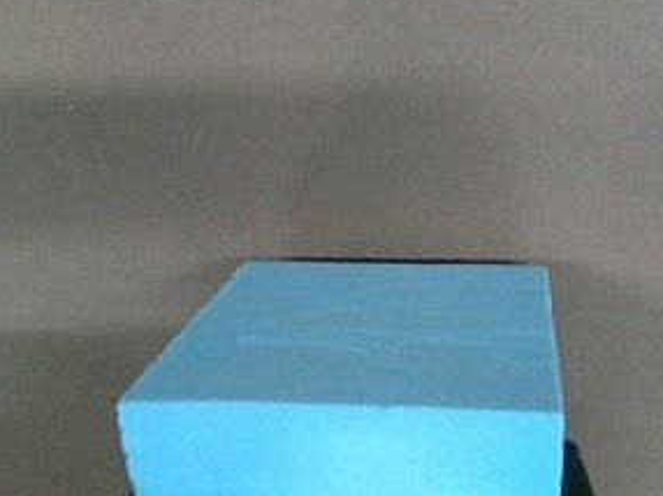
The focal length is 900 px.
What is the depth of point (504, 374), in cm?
13.0
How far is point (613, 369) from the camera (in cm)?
18.7
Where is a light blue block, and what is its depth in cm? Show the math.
Pixel: (341, 441)
Endpoints: (133, 485), (559, 485)
Size in the image = 559 - 133 = 426 px
Physical size ≈ 6.0 cm
Depth = focal length * physical size / size in the image = 900 * 6.0 / 426 = 12.7 cm
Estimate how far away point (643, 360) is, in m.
0.186
